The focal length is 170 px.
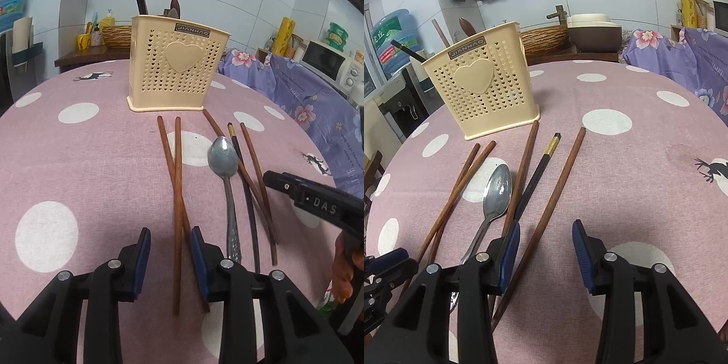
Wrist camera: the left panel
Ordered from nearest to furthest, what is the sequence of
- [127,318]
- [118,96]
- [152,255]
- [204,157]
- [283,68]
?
1. [127,318]
2. [152,255]
3. [204,157]
4. [118,96]
5. [283,68]

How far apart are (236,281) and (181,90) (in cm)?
26.7

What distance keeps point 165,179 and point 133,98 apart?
15.1 centimetres

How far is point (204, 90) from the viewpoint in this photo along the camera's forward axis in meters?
0.264

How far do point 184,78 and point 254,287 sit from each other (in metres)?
0.269

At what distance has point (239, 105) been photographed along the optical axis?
369 millimetres

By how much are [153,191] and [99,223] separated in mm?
60

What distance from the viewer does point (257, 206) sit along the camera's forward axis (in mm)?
183

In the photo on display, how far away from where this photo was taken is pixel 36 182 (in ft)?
0.444

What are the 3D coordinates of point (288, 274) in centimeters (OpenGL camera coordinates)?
(11.5, -9.5, -13.6)

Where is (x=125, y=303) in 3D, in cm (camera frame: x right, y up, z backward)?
(-4.0, -8.8, -9.7)

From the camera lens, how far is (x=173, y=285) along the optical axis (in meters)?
0.115

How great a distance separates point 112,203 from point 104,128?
0.121 m

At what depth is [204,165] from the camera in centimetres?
20.4

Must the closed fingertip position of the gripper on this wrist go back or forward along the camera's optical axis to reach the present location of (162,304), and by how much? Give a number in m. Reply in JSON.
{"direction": "back", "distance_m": 0.026}

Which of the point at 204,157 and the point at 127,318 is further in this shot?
the point at 204,157

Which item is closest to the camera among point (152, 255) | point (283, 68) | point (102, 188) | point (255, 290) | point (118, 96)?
point (255, 290)

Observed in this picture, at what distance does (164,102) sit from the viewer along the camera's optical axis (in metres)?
0.258

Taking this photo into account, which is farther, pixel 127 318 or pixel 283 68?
pixel 283 68

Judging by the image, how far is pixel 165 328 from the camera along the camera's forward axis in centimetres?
9.1

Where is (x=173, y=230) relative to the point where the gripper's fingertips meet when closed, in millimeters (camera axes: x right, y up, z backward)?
(1, -3, -15)

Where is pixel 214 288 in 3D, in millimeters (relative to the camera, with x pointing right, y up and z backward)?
(15, -45, -62)

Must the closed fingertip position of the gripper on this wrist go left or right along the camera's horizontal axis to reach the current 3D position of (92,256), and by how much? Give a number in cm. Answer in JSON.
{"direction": "left", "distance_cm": 6.1}

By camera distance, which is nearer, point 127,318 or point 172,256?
point 127,318

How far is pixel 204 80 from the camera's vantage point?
0.247m

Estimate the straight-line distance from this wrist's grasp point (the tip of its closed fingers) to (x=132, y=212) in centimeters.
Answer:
4.0

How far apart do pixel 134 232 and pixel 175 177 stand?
0.235 ft
